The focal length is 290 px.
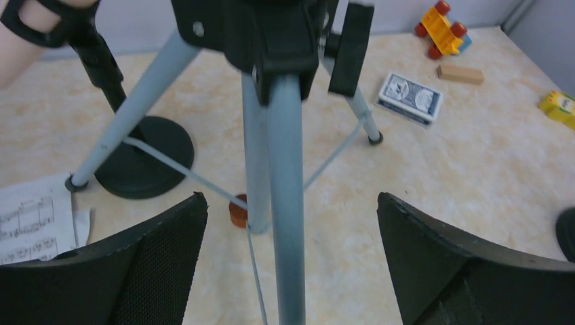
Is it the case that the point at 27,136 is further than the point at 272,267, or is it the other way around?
the point at 27,136

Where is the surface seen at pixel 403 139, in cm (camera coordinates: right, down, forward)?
(16.0, -3.4, 42.0)

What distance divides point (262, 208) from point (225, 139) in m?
0.17

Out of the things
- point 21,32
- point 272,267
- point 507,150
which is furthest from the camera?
point 507,150

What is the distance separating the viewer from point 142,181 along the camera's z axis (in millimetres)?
325

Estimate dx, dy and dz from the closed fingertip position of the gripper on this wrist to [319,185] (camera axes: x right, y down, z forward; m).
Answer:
(0.034, 0.010, 0.215)

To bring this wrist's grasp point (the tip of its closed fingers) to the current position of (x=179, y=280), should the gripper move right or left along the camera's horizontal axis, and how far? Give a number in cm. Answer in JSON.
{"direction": "left", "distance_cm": 4.4}

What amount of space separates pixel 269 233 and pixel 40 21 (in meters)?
0.26

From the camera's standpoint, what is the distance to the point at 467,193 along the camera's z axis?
1.255ft

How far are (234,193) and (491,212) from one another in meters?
0.33

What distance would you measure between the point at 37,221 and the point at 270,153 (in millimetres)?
329

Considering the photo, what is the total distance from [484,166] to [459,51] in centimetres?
21.5

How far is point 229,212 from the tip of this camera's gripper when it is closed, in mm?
181

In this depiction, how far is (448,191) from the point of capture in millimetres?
381

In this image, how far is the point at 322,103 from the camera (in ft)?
1.44

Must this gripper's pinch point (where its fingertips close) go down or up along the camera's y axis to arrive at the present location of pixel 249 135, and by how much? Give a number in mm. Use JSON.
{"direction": "up", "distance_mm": 34}

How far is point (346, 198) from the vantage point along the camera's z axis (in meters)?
0.36

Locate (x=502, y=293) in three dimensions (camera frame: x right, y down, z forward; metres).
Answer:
(0.044, 0.028, 0.061)

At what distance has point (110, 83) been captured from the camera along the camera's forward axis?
24.2cm

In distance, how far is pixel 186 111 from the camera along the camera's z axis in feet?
1.32

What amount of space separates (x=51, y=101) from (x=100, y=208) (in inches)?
7.23

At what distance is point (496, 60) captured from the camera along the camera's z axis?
0.55 m

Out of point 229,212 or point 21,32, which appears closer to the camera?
point 21,32

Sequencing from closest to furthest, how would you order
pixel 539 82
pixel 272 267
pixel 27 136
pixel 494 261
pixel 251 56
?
pixel 494 261
pixel 251 56
pixel 272 267
pixel 27 136
pixel 539 82

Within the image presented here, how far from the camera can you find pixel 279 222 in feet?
0.38

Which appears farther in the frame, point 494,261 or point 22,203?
point 22,203

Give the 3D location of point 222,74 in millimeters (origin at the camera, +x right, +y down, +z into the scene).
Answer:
(-106, -134, 446)
